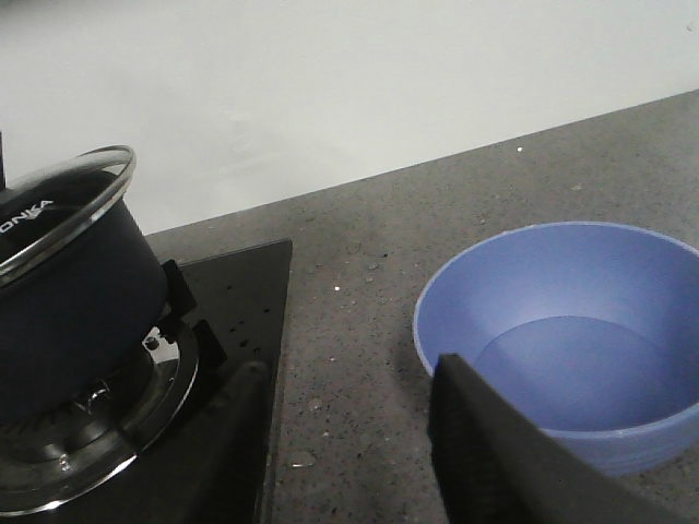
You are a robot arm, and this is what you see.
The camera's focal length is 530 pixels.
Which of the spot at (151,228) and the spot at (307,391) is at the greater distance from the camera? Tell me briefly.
the spot at (151,228)
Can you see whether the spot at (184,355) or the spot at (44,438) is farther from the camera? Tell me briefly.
The spot at (184,355).
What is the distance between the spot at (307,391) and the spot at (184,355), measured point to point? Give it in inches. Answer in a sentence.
It comes to 4.3 inches.
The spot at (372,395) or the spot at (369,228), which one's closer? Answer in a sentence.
The spot at (372,395) is closer.
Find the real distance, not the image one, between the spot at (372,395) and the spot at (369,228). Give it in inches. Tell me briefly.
Just about 8.2 inches.
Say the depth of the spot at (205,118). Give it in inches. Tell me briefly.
Approximately 22.4 inches.
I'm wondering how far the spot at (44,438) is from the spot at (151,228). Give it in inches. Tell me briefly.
Approximately 13.2 inches.
